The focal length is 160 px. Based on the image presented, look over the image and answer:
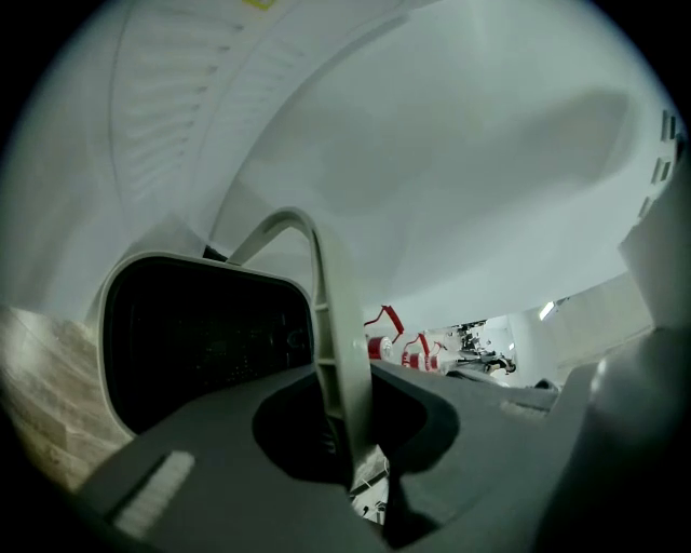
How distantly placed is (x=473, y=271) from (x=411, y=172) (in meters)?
0.325

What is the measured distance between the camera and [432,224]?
286mm

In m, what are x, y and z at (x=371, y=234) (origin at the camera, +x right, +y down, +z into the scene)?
(0.049, -0.088, 0.333)

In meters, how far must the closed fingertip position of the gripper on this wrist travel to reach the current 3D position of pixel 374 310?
0.566

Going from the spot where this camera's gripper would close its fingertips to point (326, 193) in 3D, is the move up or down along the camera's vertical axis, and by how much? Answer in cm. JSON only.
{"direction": "up", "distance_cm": 19.9}

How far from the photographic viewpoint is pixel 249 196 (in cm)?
27.5

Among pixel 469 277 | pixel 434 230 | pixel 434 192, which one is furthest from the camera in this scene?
pixel 469 277

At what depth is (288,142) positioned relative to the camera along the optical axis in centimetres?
19.2

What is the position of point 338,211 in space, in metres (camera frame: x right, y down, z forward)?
(-0.019, -0.124, 0.293)

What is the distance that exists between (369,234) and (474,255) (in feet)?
0.850

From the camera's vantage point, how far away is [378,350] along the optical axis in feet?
1.057

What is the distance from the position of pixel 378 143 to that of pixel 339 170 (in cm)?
7.1

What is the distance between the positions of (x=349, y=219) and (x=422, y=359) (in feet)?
1.497

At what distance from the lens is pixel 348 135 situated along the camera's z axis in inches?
7.16

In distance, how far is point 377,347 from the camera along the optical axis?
32.4cm

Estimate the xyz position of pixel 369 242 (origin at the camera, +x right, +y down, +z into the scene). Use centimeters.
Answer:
(4.7, -7.6, 35.2)

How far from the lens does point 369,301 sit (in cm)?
59.8

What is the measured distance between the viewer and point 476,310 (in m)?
0.561

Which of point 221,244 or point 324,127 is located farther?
point 221,244

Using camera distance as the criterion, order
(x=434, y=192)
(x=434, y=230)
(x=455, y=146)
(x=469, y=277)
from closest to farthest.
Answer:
1. (x=455, y=146)
2. (x=434, y=192)
3. (x=434, y=230)
4. (x=469, y=277)

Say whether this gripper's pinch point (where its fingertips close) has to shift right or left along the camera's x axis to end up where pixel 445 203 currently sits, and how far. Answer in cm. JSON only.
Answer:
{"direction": "right", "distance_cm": 16.1}

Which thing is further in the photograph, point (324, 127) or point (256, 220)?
point (256, 220)

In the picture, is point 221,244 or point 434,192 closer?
point 434,192

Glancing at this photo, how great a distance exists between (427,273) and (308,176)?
0.366 m

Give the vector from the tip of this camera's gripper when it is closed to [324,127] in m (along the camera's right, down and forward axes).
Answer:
(-0.041, -0.257, 0.065)

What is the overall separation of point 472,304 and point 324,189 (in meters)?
0.623

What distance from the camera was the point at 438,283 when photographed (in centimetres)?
44.5
